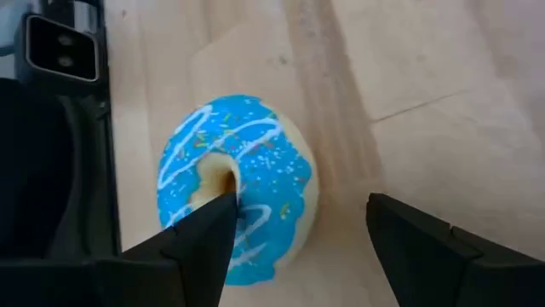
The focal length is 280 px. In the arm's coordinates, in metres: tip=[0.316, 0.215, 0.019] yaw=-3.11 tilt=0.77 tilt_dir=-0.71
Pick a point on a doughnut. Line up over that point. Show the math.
Doughnut: pixel (237, 149)
Where the gripper would land: (300, 201)
Offset right in the picture ≈ -0.017 m
Offset up in the picture ≈ 0.021 m
Picture right, in the arm's axes = (cos(yaw), sin(yaw)) = (cos(-3.11), sin(-3.11)) = (-1.000, -0.032)
Picture up, in the arm's axes = (-sin(yaw), cos(yaw)) = (0.032, -1.000)
Move = offset right × picture right + offset up × picture up = -0.017 × (-1.000, -0.032) + 0.021 × (0.032, -1.000) = (0.018, -0.020) m
New position = tip + move = (0.316, 0.215) + (0.018, -0.020) = (0.334, 0.195) m
Length of the move = √(0.018² + (-0.020)²) = 0.027 m
Lined up before moving (within 0.02 m)? 0.027 ≥ 0.02, so no
